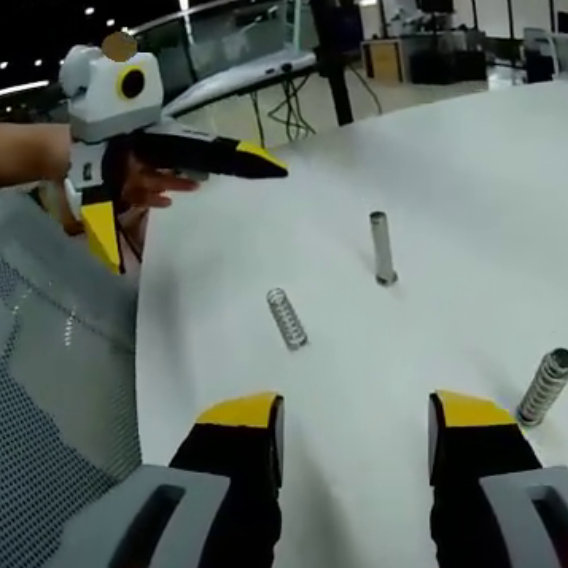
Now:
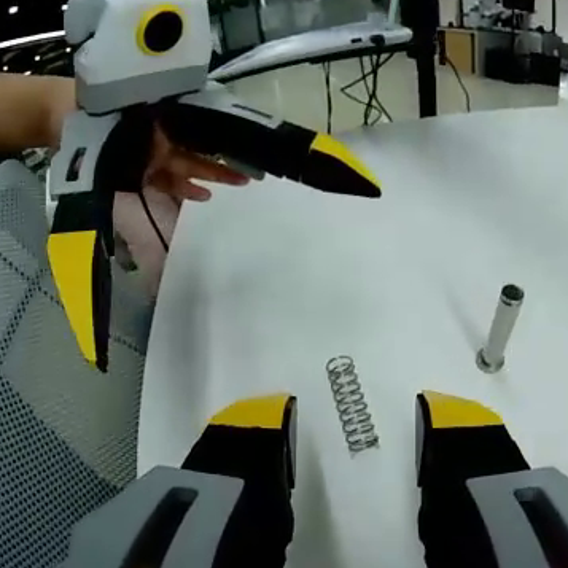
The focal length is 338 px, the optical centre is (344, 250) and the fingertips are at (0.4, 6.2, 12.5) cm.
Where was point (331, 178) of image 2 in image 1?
[253, 168]
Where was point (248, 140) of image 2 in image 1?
[195, 155]
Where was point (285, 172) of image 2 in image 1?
[222, 170]
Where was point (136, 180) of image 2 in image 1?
[121, 190]
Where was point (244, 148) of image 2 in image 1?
[192, 159]
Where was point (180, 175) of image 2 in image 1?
[148, 189]
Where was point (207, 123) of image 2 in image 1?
[166, 144]
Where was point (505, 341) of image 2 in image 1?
[390, 257]
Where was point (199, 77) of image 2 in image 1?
[156, 113]
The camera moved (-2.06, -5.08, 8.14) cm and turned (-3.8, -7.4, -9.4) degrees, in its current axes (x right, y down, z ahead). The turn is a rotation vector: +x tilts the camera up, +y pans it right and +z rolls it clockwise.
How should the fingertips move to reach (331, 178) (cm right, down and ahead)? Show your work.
Match in image 1: (253, 168)
Lens distortion: too large to triangulate
Depth ≈ 18.4 cm
Right of the camera = (x - centre x) × depth / focal length = (331 - 344) × 18.4 / 338 = -0.7 cm
Down from the camera = (y - centre y) × depth / focal length = (178 - 250) × 18.4 / 338 = -3.9 cm
Offset = (right, down, depth) - fingertips = (-0.7, -3.9, 18.4) - (0.4, 6.2, 12.5) = (-1.1, -10.1, 5.9) cm
Between the fingers? no
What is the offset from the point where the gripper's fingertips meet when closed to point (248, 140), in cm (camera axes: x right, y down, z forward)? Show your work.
Match in image 1: (195, 155)
Lens distortion: too large to triangulate
Depth ≈ 17.7 cm
Right of the camera ≈ -5.4 cm
Down from the camera ≈ -6.1 cm
Offset = (right, down, depth) - fingertips = (-5.4, -6.1, 17.7) - (0.4, 6.2, 12.5) = (-5.8, -12.3, 5.2) cm
Between the fingers? no
